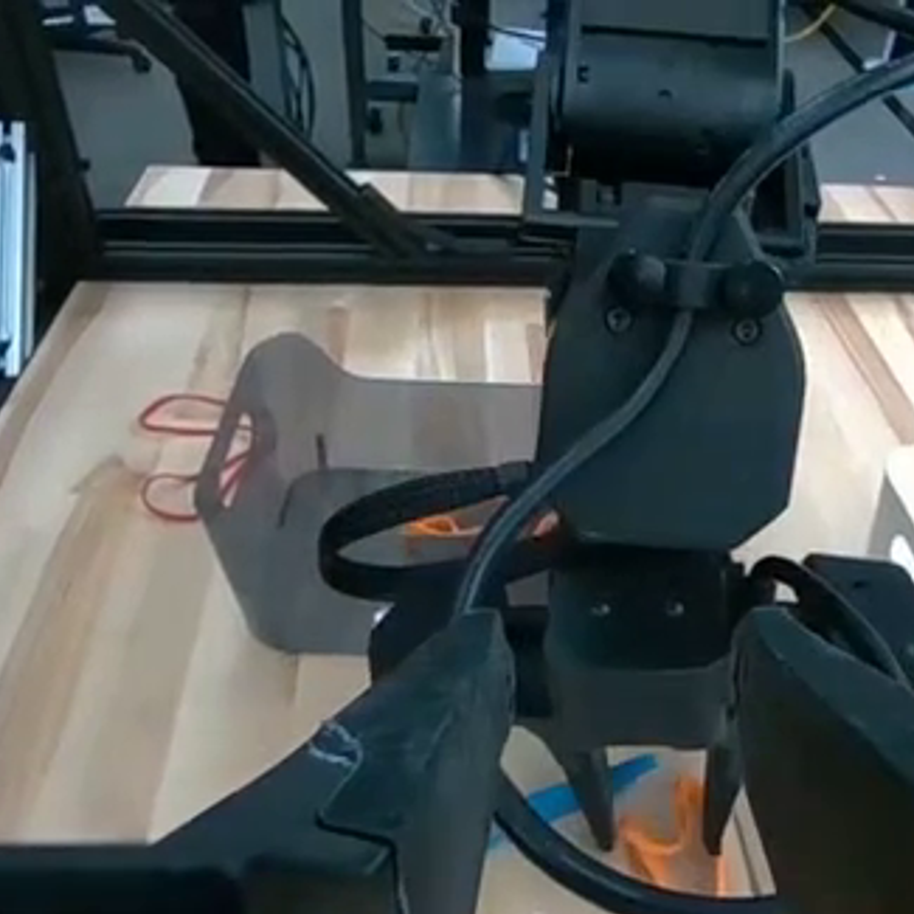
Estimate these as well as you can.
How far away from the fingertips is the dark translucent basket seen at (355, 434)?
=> 38.9cm
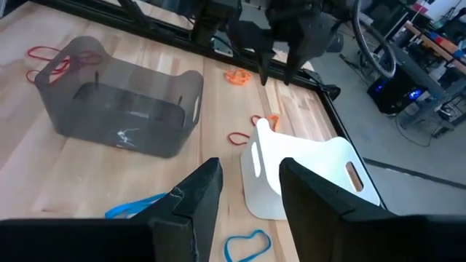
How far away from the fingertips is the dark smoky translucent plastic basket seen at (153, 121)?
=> 21.7cm
